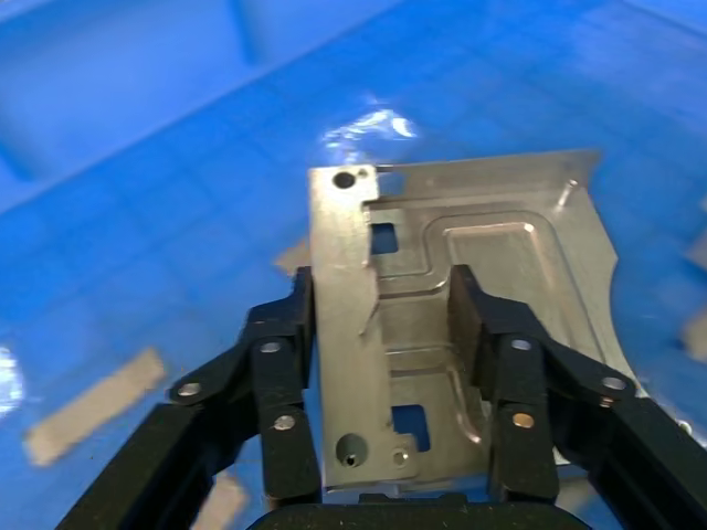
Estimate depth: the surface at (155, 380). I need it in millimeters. Looking through the camera, the surface at (155, 380) is about 202 mm away.
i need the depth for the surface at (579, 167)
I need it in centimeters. From the lens, the surface at (579, 167) is about 20.6 cm away.
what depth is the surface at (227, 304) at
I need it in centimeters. In this image, the depth of the surface at (227, 304) is roughly 22.2 cm.
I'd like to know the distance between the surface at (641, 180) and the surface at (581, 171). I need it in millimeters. distance from the surface at (641, 180) to the surface at (581, 171) is roughly 71 mm
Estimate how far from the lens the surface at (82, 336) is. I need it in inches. The surface at (82, 336) lies at roughly 8.5 in from the camera.
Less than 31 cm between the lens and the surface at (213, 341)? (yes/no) yes
